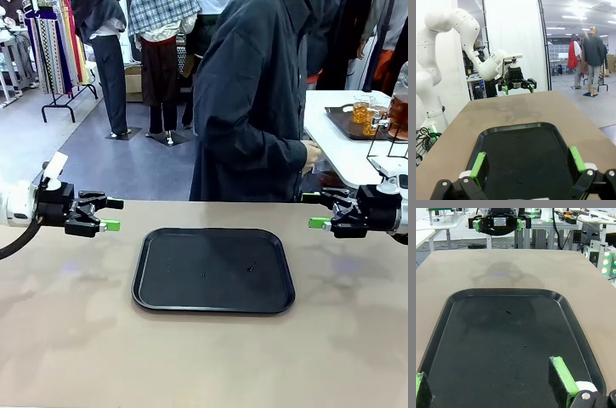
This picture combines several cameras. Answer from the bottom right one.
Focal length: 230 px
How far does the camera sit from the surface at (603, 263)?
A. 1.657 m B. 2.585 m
B.
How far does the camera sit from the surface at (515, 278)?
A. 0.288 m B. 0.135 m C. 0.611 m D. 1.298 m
C.
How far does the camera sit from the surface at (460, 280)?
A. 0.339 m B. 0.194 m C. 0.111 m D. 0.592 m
D.
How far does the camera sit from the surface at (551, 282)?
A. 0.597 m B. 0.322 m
A.
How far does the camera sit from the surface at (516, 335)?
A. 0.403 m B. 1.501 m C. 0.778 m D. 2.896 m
A.
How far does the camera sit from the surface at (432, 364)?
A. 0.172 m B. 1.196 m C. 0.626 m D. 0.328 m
D.
